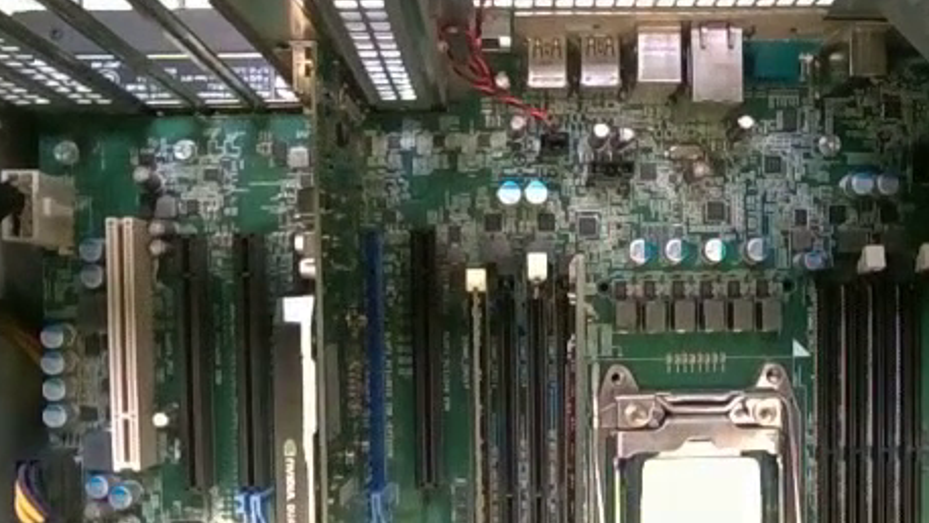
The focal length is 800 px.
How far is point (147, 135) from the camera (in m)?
0.281
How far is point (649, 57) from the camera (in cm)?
25.6
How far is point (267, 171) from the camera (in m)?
0.283
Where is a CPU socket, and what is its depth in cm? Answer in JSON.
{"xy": [698, 469], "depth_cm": 28.2}
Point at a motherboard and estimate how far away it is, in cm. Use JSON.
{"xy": [385, 369], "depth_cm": 28.5}
